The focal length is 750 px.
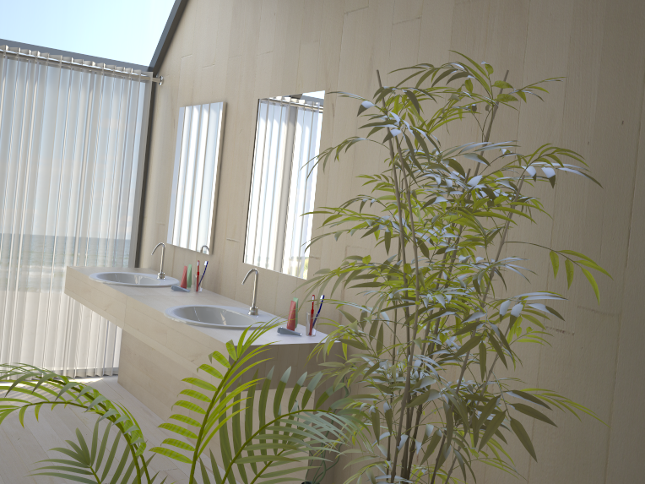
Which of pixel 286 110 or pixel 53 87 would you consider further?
pixel 53 87

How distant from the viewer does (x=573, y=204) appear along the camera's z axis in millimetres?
2173

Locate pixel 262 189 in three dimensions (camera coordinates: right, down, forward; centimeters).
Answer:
(-31, -27, 383)

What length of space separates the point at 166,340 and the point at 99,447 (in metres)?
0.90

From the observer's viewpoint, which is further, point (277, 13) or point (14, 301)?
point (14, 301)

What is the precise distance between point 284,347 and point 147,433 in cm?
156

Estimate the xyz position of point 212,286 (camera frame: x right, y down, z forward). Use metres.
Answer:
(-0.62, 0.25, 4.26)

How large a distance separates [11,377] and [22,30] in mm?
10899

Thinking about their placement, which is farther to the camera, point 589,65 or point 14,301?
point 14,301

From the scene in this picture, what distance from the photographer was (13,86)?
463cm

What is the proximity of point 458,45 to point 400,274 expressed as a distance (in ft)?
3.73

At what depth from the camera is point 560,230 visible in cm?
221

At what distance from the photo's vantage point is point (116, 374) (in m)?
5.29

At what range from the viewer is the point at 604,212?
208 centimetres

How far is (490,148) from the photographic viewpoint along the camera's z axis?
61.6 inches

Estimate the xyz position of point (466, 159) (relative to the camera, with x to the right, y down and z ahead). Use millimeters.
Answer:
(500, -287, 2565)

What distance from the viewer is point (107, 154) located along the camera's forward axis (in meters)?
5.04

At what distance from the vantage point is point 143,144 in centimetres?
511

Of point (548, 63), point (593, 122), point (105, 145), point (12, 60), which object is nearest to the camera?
point (593, 122)

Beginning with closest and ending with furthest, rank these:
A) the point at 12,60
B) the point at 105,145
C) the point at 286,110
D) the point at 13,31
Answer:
the point at 286,110 < the point at 12,60 < the point at 105,145 < the point at 13,31

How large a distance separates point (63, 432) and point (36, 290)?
1139 mm

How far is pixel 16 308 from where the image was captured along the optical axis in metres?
4.84

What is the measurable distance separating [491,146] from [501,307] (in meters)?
0.35
